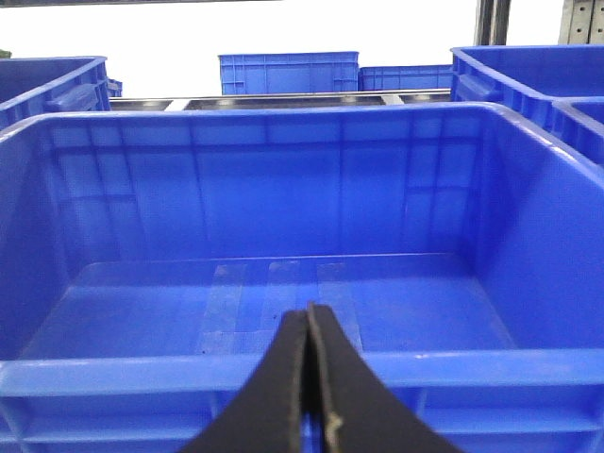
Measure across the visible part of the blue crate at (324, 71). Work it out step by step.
Real size ≈ 36.6 cm
Edge pixels: (221, 74), (358, 71)
Size in the image = √((358 - 221)² + (74 - 71)²) = 137 px
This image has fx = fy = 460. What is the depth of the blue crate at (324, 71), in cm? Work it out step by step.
Depth = focal length · real size / size in the image = 460 · 36.6 / 137 = 122.9 cm
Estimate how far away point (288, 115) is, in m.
0.41
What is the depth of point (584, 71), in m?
0.67
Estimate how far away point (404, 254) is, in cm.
47.5
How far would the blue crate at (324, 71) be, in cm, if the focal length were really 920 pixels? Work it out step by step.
Depth = focal length · real size / size in the image = 920 · 36.6 / 137 = 245.8 cm
